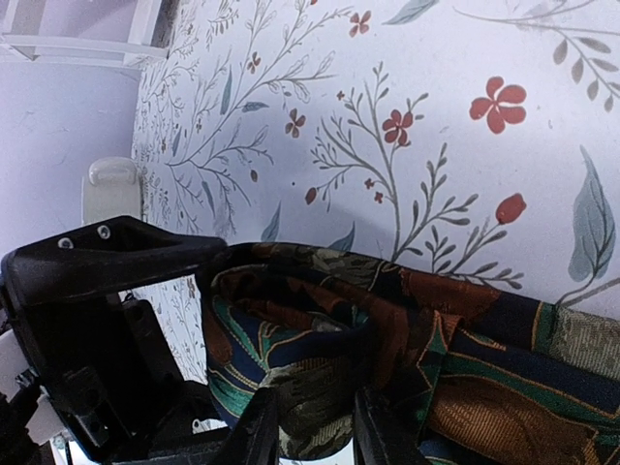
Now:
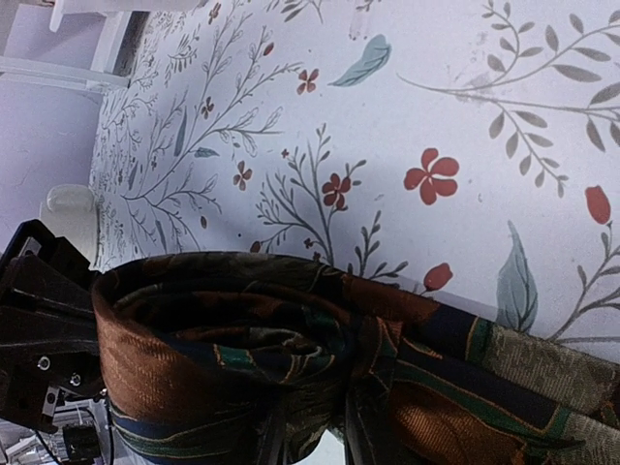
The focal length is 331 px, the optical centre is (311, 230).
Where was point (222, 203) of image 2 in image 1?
[273, 154]
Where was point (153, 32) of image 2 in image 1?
[190, 2]
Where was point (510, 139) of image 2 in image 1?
[575, 64]
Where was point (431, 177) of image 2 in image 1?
[498, 106]
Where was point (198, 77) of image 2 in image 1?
[241, 35]
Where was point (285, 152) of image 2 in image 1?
[340, 94]
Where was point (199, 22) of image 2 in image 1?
out of view
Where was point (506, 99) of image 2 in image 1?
[567, 26]
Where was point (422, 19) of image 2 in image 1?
out of view
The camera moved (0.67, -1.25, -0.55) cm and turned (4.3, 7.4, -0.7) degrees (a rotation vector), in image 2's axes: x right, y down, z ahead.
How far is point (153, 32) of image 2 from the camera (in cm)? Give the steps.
Same point in image 1: (190, 2)
Lens distortion: too large to triangulate
Depth ≈ 28.8 cm
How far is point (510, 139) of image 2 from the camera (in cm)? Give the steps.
Same point in image 1: (575, 64)
Lens distortion: too large to triangulate
Depth ≈ 7.5 cm
